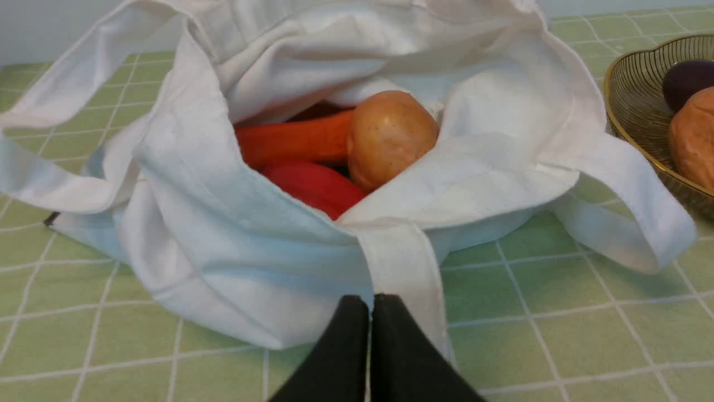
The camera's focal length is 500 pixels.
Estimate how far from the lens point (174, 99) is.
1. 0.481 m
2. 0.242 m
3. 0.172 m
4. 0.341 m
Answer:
3
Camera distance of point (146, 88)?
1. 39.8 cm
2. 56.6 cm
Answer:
1
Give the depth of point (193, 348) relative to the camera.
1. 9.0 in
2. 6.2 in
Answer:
1
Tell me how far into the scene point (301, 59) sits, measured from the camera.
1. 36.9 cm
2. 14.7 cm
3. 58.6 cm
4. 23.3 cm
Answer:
4
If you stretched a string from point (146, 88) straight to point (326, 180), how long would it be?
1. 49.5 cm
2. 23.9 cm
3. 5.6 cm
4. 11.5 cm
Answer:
2
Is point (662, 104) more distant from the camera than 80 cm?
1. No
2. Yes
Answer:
1
